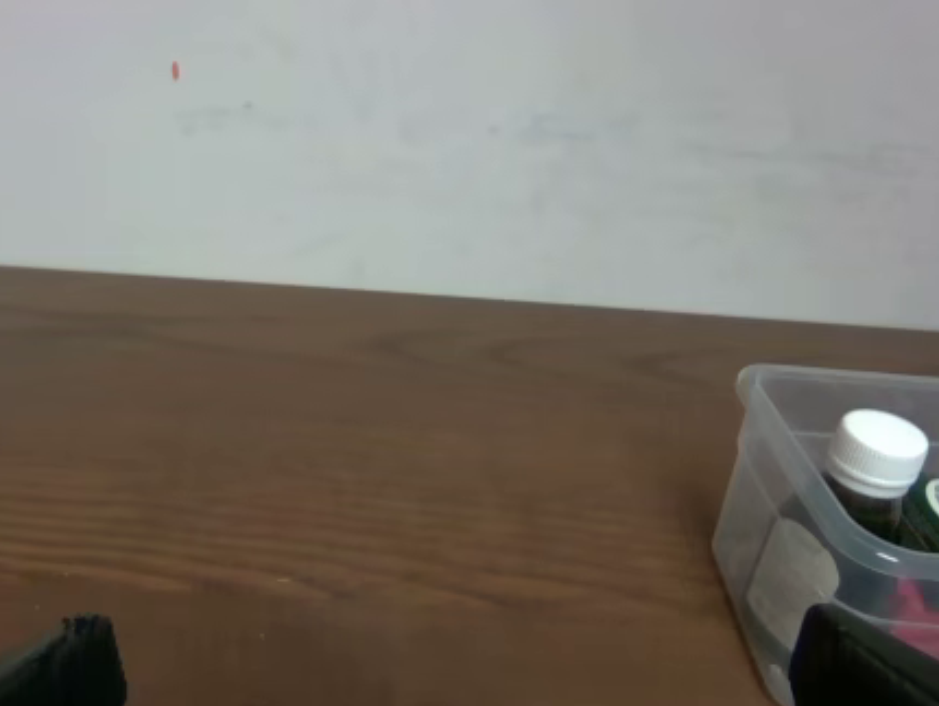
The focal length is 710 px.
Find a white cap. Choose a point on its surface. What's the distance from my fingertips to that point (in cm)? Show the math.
Where the fingertips would meet: pixel (433, 646), depth ≈ 9.5 cm
White cap: pixel (878, 449), depth ≈ 25.0 cm
Ahead = object depth - fingertip depth = 25.0 - 9.5 = 15.5 cm
Right of the fingertips ≈ 15.7 cm
Down from the fingertips ≈ -1.4 cm
Straight-line distance = √(ahead² + right² + down²) = √(15.5² + 15.7² + (-1.4)²) = 22.1 cm
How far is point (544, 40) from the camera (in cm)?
50.4
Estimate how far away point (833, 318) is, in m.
0.62
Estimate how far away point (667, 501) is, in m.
0.39
